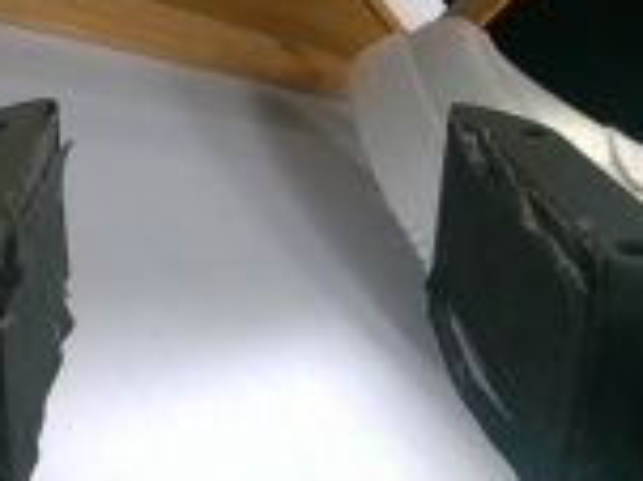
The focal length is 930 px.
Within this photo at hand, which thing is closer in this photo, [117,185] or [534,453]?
[534,453]

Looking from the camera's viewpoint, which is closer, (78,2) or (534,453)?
(534,453)

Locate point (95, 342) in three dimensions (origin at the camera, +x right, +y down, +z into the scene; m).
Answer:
(-0.053, 0.024, 0.213)

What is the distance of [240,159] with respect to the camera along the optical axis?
0.32 metres

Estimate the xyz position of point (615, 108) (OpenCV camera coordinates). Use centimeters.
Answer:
(39.0, -18.0, 130.4)

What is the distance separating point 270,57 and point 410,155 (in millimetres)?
82

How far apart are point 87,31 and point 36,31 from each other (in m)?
0.02

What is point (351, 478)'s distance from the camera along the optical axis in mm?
252

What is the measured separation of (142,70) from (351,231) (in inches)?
3.81

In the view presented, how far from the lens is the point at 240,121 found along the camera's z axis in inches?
13.30

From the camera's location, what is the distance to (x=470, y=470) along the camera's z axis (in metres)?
0.30

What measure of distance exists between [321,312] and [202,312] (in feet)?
0.18

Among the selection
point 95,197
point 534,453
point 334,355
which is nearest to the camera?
point 534,453

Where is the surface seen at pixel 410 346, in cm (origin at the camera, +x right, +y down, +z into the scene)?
(2.9, 3.6, 32.4)

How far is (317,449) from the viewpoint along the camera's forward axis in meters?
0.25

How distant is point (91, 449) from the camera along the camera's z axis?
192 mm

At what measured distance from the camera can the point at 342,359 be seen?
0.29 meters

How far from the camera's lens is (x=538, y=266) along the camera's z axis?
0.09 meters

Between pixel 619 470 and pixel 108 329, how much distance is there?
0.498 ft

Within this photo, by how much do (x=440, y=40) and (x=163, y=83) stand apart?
10.0 centimetres

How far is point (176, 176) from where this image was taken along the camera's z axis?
283 millimetres

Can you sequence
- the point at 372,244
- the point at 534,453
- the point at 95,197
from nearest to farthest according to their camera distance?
the point at 534,453 < the point at 95,197 < the point at 372,244

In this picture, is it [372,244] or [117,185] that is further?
[372,244]
